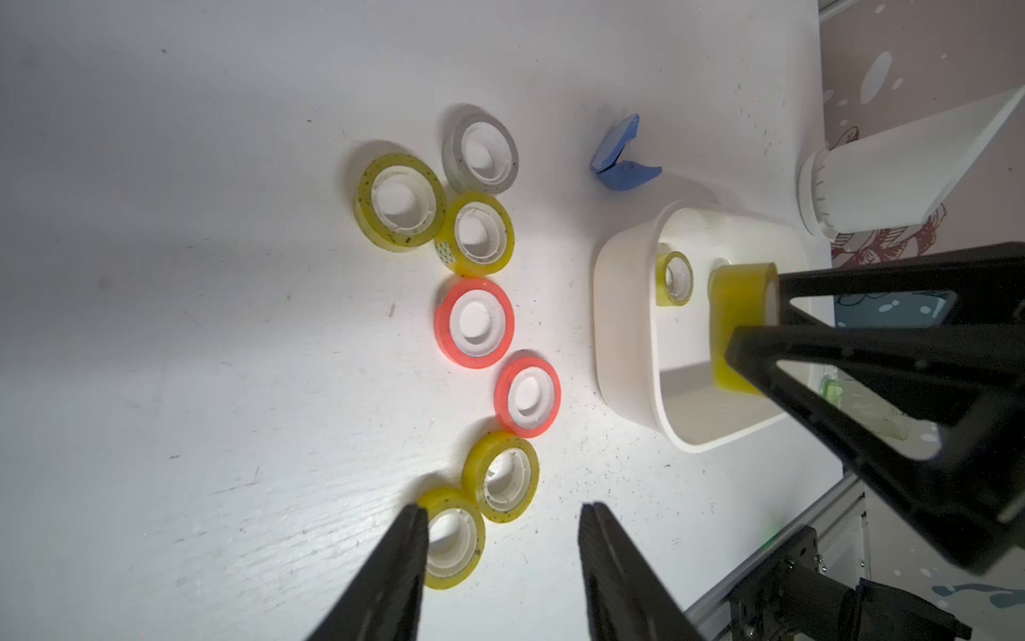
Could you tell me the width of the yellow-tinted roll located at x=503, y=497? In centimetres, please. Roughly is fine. 5 cm
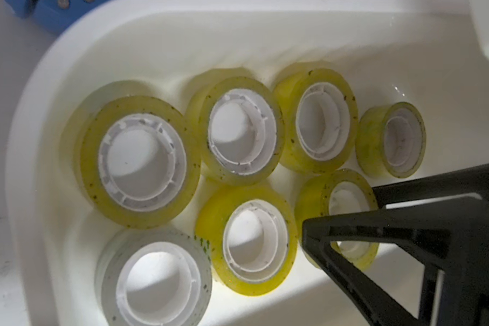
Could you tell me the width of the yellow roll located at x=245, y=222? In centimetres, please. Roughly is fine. 4 cm
